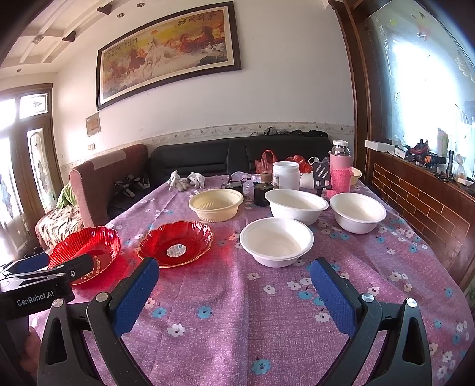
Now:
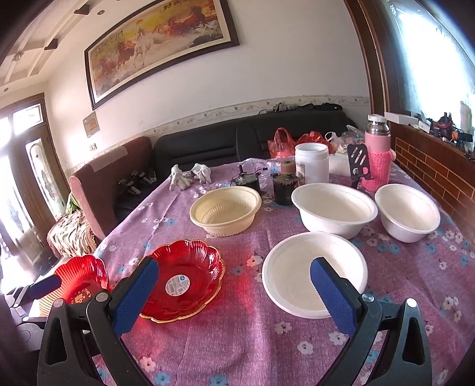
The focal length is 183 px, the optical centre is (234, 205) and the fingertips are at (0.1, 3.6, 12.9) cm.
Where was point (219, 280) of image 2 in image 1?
[209, 244]
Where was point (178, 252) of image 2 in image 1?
[178, 229]
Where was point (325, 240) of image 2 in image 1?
[286, 223]
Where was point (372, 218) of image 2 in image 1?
[322, 209]
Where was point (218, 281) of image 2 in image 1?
[209, 244]
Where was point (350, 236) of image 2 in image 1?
[306, 223]
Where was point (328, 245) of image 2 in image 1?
[288, 225]
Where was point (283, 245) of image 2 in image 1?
[255, 223]
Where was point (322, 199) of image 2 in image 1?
[288, 198]
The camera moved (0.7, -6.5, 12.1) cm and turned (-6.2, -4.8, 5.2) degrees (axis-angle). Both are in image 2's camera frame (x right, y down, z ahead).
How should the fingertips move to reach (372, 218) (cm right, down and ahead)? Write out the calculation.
In image 1: (322, 209)
Lens distortion: too large to triangulate
Depth ~ 21.3 cm
Right of the camera ~ 20.5 cm
Down from the camera ~ 1.9 cm
Offset = (right, down, depth) - fingertips = (20.5, 1.9, 21.3) - (0.1, 3.6, 12.9) = (20.4, -1.7, 8.4) cm
Between the fingers? no
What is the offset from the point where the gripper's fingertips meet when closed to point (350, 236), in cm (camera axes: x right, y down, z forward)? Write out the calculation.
In image 1: (306, 223)
Lens distortion: too large to triangulate
Depth ~ 23.8 cm
Right of the camera ~ 17.9 cm
Down from the camera ~ 4.9 cm
Offset = (right, down, depth) - fingertips = (17.9, 4.9, 23.8) - (0.1, 3.6, 12.9) = (17.8, 1.3, 10.9) cm
Between the fingers? no
